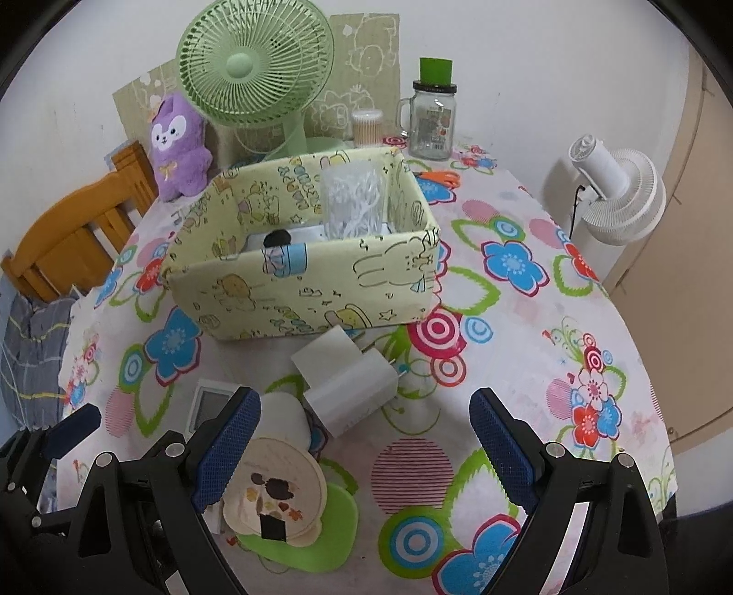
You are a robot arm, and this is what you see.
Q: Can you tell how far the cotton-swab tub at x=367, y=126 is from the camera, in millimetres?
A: 421
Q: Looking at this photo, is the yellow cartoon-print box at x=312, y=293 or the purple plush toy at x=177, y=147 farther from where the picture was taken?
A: purple plush toy
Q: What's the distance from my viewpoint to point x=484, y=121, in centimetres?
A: 49.1
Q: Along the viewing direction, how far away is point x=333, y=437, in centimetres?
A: 19.1
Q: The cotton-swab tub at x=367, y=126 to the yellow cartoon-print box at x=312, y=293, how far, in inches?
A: 15.6
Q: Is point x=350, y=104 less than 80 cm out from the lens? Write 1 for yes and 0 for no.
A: 1
